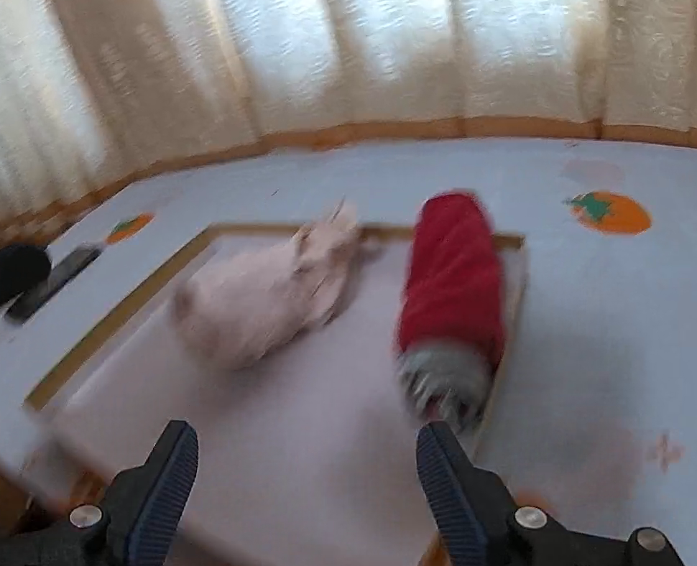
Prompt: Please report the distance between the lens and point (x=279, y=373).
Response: 27.7 centimetres

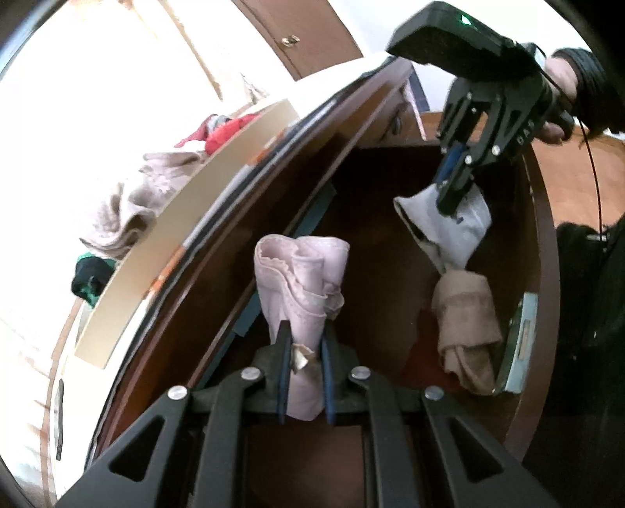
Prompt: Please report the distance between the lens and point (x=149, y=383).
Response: 11.7 centimetres

